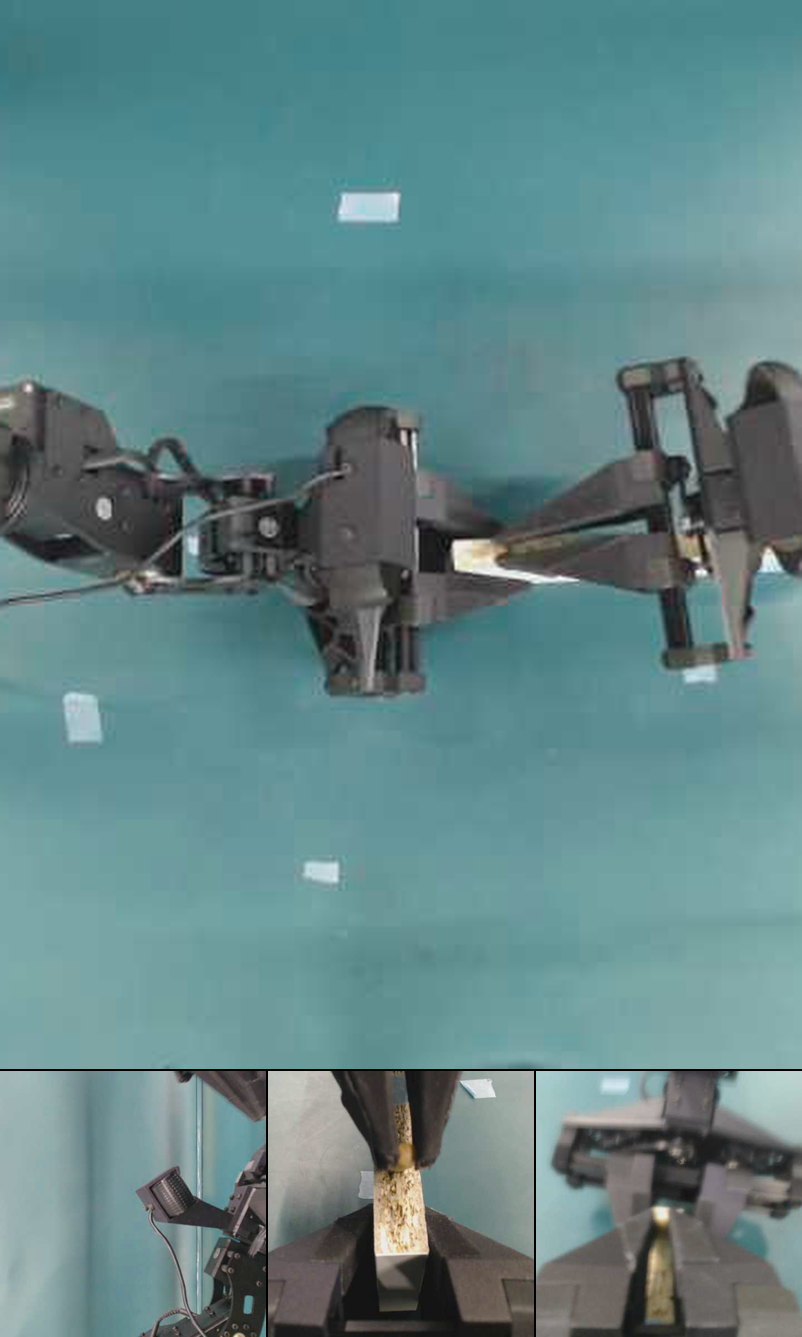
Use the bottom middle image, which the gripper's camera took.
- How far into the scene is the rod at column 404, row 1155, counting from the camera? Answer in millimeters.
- The estimated depth of the rod at column 404, row 1155 from the camera is 94 mm.
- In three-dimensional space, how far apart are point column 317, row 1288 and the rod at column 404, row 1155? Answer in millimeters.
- A string stretched from point column 317, row 1288 to the rod at column 404, row 1155 would measure 41 mm.
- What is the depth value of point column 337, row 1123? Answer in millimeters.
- The camera is separated from point column 337, row 1123 by 205 mm.
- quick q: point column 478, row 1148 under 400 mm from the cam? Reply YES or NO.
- YES
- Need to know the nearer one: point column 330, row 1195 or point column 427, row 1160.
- Looking at point column 330, row 1195 and point column 427, row 1160, what sits nearer the lens is point column 427, row 1160.
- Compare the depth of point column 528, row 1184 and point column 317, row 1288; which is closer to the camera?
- The nearer to the camera, of point column 528, row 1184 and point column 317, row 1288, is point column 317, row 1288.
